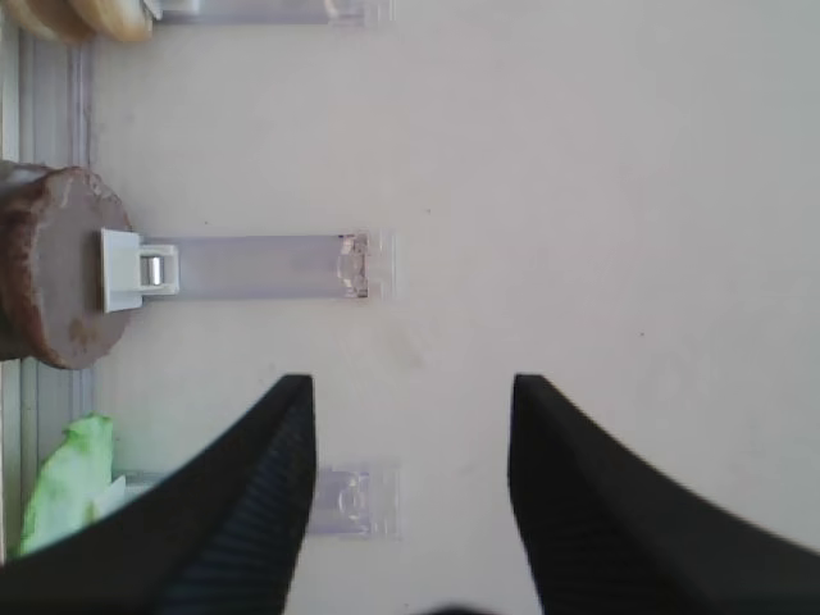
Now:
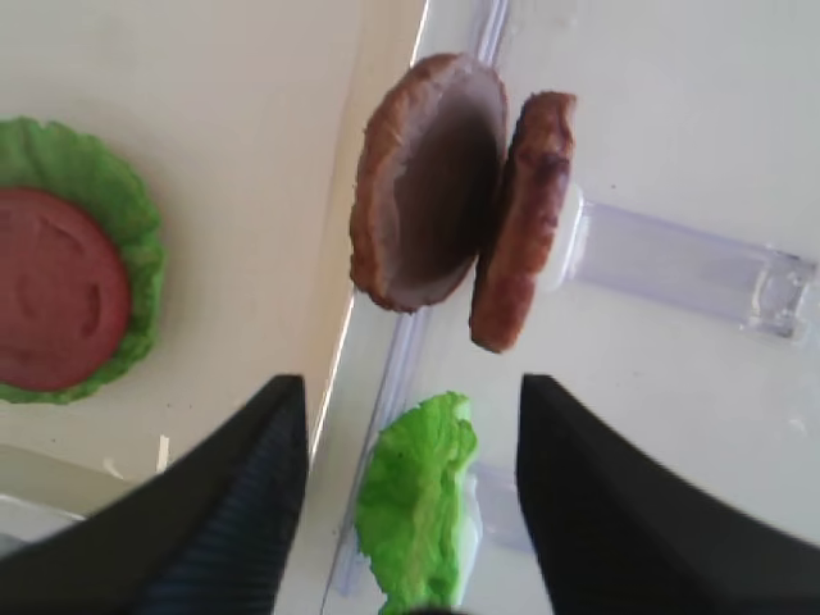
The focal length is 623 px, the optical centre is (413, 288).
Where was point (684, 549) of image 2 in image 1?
on the gripper
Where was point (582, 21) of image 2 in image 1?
[137, 106]
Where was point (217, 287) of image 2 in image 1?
out of view
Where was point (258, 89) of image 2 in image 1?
out of view
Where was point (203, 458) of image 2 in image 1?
on the gripper
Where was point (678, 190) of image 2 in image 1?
[249, 209]
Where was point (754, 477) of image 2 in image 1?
[384, 415]
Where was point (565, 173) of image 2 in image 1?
[23, 219]
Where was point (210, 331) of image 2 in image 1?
out of view
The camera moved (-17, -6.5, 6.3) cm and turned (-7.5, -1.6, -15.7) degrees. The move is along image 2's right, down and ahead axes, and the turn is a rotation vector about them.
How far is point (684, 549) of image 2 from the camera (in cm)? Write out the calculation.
Same point in image 1: it moves with the camera, so can't triangulate
Depth: about 6.3 cm
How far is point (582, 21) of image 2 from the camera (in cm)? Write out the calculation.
Same point in image 1: (137, 106)
Lens distortion: small
Without the rotation = (137, 106) rotated by (7.5, 1.6, 15.7) degrees = (216, -53)
Shift in x = 216 - 582 = -366 px
Pixels from centre = 216 - 413 = -197 px
Depth = (focal length * move right - pixels from centre * move ahead) / shift = (623 * (-17) - (-197) * 6.3) / (-366) = (-10591 - (-1241.1)) / (-366) = -9349.9 / (-366) = 25.5 cm
